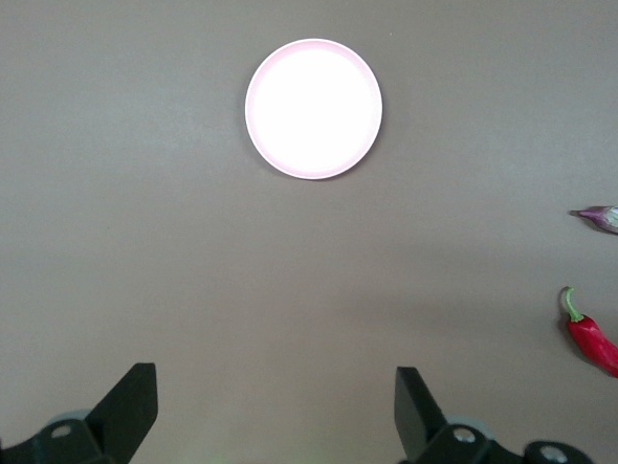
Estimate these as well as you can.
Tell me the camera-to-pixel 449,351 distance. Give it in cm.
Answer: Along the camera's viewing axis, pixel 449,351 is 64.6 cm out.
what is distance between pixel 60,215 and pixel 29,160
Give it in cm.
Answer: The Euclidean distance from pixel 60,215 to pixel 29,160 measures 9.7 cm.
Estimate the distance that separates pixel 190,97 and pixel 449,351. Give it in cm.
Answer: Taking depth into account, pixel 190,97 and pixel 449,351 are 56.7 cm apart.
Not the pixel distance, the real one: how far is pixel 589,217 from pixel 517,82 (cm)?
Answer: The Euclidean distance from pixel 589,217 to pixel 517,82 measures 22.8 cm.
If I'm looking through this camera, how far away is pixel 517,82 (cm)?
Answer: Pixel 517,82 lies at roughly 60.4 cm from the camera.
